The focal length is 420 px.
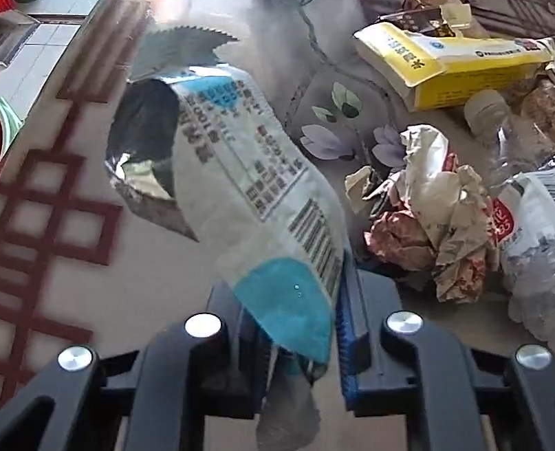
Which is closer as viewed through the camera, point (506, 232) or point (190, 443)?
point (190, 443)

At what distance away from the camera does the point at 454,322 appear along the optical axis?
0.210m

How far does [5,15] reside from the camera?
129.8cm

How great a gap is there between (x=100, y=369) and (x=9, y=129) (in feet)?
1.123

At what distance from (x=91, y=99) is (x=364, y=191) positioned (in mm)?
185

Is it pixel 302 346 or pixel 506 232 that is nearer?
pixel 302 346

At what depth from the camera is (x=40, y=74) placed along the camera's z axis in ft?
4.073

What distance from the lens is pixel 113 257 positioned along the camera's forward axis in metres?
0.208

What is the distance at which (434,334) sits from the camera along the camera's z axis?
0.257ft

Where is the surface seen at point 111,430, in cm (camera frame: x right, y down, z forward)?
(-3.3, 4.2, 7.3)

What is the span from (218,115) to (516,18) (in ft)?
1.526

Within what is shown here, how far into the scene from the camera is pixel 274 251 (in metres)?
0.078

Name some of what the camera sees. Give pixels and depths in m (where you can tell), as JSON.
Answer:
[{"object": "crinkled white-and-blue foil snack wrapper", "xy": [240, 188], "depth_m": 0.077}, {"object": "patterned glass table", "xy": [48, 227]}]

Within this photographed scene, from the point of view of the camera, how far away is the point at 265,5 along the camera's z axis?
0.328 meters

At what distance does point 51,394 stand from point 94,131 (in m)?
0.213

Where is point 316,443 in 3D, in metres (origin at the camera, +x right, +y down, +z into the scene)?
(0.015, 0.101, 0.176)

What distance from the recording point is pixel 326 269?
91 millimetres

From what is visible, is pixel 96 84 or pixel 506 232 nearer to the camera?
pixel 506 232
